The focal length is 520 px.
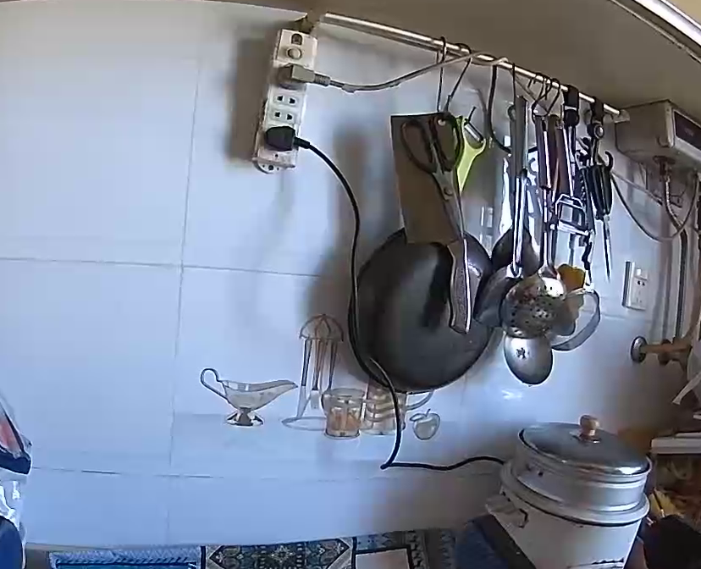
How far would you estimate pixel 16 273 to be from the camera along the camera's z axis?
576mm

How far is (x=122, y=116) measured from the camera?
615 mm

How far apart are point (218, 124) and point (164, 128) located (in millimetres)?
72

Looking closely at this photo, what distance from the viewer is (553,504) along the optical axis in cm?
63.6

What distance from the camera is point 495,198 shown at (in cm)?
79.9

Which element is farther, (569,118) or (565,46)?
(569,118)

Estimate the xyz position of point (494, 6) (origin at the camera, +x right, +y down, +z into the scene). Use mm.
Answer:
(204, -365, 595)

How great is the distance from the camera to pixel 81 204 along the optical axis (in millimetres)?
603

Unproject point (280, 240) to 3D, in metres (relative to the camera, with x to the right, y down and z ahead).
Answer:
(-0.092, -0.060, 0.693)

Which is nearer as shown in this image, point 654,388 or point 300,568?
point 300,568

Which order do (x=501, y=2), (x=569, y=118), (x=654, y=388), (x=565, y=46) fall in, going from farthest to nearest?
(x=654, y=388)
(x=569, y=118)
(x=565, y=46)
(x=501, y=2)

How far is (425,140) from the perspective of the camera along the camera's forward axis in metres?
0.672

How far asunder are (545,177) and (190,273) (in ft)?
1.717

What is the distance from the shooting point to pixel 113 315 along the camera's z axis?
62.3cm

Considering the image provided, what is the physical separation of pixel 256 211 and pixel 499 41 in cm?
44.0

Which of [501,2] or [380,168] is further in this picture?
[380,168]

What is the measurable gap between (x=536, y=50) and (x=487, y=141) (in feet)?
0.566

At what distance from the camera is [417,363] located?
27.45 inches

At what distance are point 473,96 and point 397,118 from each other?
7.37 inches

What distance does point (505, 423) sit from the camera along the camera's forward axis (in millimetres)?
835

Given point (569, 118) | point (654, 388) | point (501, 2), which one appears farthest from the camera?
point (654, 388)

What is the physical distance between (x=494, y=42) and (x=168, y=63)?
0.463 meters

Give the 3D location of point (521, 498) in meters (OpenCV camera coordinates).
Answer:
(0.259, 0.290, 0.676)
